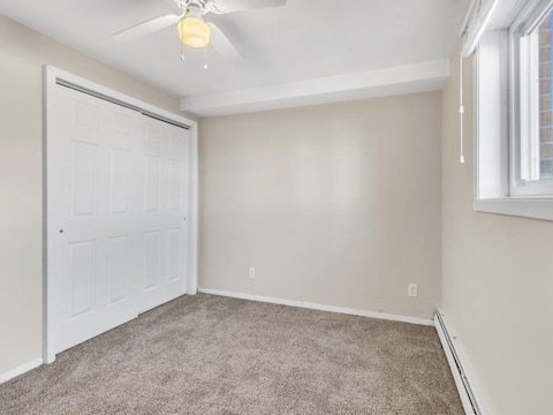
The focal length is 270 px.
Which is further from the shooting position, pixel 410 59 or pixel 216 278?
pixel 216 278

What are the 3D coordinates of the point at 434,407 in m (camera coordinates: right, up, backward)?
(0.89, -1.11, -1.47)

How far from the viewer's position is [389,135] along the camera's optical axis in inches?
101

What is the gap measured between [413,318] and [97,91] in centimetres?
343

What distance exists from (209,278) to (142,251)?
2.92 ft

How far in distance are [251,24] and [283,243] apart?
2.04 meters

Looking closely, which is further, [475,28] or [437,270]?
[437,270]

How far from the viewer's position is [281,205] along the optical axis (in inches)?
119

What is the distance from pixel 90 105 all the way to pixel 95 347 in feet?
6.31

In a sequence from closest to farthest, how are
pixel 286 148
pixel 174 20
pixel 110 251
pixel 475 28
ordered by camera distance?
pixel 475 28
pixel 174 20
pixel 110 251
pixel 286 148

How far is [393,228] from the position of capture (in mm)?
2582

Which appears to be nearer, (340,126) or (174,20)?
(174,20)

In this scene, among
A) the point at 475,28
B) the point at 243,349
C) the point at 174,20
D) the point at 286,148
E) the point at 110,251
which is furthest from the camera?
the point at 286,148

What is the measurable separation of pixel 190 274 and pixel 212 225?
2.14 feet

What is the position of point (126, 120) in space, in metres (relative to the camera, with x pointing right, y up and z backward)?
(-1.39, 0.81, -2.60)

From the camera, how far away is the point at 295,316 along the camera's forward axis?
8.80 feet

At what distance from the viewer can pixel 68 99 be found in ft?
7.03

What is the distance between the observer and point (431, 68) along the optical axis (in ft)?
7.15

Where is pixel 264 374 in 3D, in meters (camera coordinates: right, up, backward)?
(-0.07, -1.11, -1.81)

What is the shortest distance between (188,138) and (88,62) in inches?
47.6

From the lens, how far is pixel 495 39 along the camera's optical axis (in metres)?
1.31

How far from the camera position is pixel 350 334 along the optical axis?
229 cm

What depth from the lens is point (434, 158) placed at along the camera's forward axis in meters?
2.42
